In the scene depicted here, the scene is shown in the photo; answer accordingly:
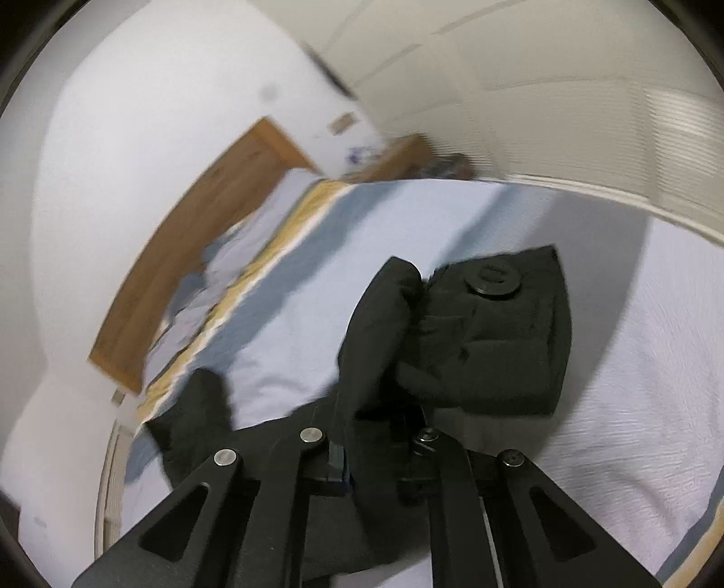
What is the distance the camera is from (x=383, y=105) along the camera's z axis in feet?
3.969

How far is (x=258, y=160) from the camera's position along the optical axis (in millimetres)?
1226

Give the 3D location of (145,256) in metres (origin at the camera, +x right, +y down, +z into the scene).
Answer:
(-1.203, -0.286, 1.151)

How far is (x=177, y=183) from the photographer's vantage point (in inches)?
43.59

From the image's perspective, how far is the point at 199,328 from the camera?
111.3 centimetres

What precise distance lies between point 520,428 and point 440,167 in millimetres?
1284

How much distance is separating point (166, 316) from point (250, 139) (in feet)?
3.476

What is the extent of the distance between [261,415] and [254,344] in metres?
0.231

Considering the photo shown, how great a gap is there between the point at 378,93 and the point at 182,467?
1.675m

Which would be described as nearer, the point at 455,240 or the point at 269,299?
the point at 455,240

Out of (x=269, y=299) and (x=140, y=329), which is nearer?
(x=269, y=299)

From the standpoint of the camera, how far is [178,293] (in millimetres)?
1266

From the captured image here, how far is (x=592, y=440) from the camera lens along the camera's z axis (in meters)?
0.145

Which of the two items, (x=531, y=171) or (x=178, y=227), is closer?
(x=531, y=171)

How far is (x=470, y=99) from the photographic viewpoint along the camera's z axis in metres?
0.828

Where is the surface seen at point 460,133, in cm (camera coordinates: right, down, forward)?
(41.4, -78.9, 103.8)

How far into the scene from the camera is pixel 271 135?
1.192 m

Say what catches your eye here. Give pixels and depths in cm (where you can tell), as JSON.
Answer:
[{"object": "wardrobe", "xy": [542, 90]}, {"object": "nightstand", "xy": [398, 158], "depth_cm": 118.9}]
